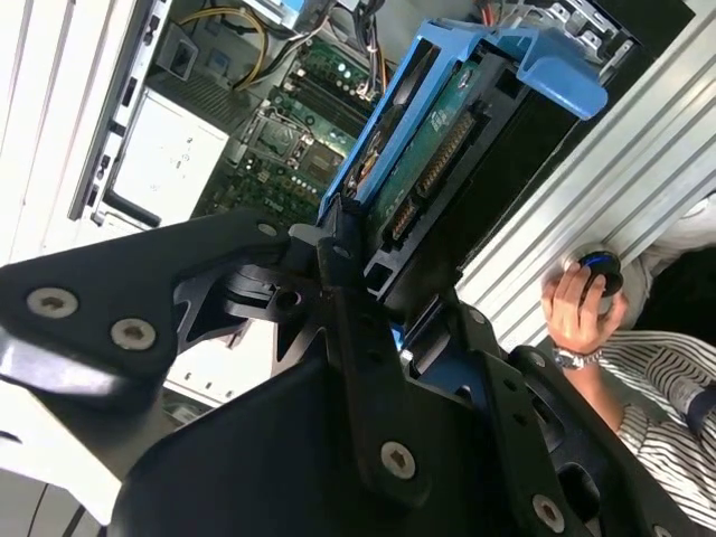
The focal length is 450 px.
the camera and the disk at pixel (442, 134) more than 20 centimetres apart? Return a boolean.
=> false
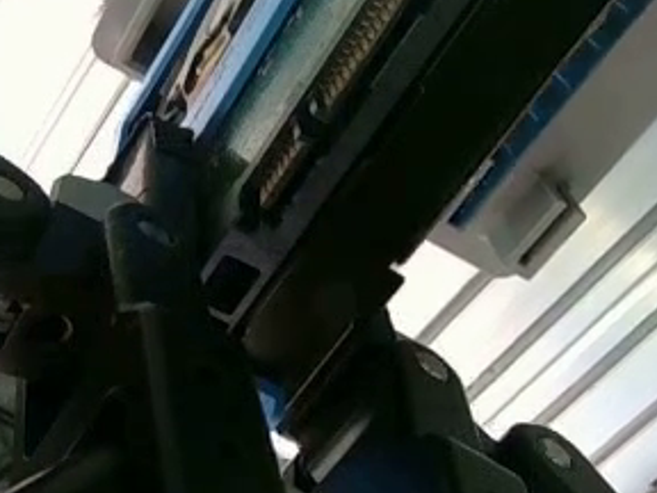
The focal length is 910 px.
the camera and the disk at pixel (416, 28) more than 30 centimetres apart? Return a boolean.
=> false
